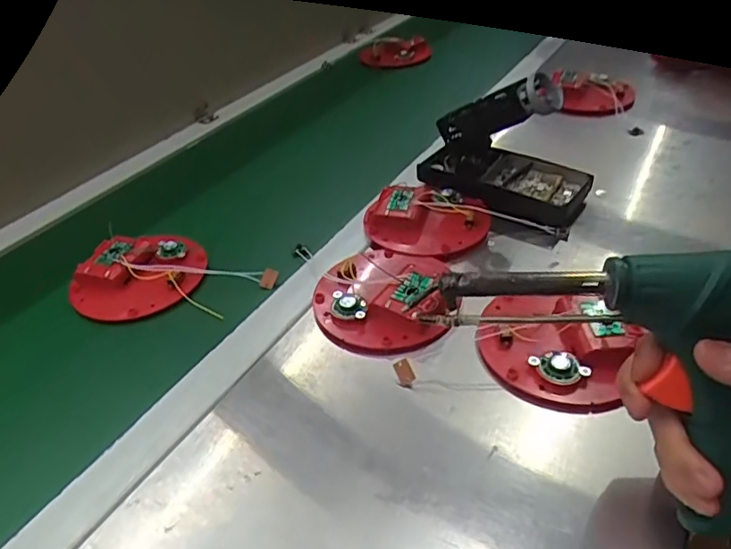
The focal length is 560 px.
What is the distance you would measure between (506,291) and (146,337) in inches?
15.54

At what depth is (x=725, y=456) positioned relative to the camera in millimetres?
279

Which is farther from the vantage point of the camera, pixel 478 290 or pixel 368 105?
pixel 368 105

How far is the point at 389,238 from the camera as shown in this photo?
0.54 m

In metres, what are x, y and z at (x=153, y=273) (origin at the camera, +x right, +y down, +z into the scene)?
(-0.194, -0.001, 0.511)

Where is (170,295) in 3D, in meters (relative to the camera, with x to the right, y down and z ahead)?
(-0.174, 0.019, 0.498)

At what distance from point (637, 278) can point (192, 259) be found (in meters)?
0.40

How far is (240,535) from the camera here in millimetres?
325

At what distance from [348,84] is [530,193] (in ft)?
1.93

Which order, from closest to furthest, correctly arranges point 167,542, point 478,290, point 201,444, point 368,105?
point 478,290, point 167,542, point 201,444, point 368,105

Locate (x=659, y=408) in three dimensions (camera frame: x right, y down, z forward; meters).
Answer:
(0.152, 0.069, 0.291)

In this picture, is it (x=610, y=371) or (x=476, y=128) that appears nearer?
(x=610, y=371)

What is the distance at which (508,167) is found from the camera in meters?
0.60

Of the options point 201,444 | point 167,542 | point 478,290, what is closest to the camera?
point 478,290

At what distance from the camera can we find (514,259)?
0.54 meters

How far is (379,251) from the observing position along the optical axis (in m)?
0.52

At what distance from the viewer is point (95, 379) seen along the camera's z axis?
1.835 ft

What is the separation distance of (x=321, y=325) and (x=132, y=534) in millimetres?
196

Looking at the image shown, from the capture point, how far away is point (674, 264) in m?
0.27

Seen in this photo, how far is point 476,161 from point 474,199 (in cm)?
9.0

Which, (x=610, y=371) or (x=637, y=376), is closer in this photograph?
(x=637, y=376)

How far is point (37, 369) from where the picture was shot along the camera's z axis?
55.5 centimetres

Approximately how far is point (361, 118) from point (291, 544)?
2.800ft
